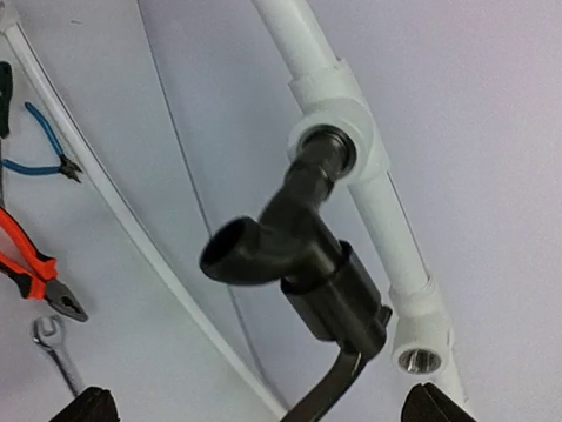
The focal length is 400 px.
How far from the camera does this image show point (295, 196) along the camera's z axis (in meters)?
0.144

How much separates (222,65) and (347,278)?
641 millimetres

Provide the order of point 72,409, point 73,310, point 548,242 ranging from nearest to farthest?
1. point 72,409
2. point 73,310
3. point 548,242

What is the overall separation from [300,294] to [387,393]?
66.2 centimetres

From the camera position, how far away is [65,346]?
407 millimetres

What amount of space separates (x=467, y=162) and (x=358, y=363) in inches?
20.22

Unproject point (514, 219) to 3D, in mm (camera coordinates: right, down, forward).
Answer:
(365, 14, 562)

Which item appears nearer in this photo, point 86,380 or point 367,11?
point 86,380

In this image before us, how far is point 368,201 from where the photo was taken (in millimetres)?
223

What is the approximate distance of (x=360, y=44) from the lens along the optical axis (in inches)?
23.86

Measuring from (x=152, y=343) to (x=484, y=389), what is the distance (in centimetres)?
56.9

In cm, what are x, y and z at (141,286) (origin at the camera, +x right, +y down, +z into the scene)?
(-19.9, 10.9, 55.0)

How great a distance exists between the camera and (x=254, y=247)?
110 mm

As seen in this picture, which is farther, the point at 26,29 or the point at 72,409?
the point at 26,29

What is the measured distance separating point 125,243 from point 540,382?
0.731 meters

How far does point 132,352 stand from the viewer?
1.625 feet

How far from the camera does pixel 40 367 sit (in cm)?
36.9

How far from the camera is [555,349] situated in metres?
0.558

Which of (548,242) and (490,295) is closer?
(548,242)

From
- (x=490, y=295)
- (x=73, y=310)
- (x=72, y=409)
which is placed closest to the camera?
(x=72, y=409)

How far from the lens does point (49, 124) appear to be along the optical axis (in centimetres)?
47.3

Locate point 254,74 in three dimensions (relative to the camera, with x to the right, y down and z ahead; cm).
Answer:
(-4.5, -23.8, 67.9)

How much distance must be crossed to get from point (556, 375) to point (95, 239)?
0.779 meters
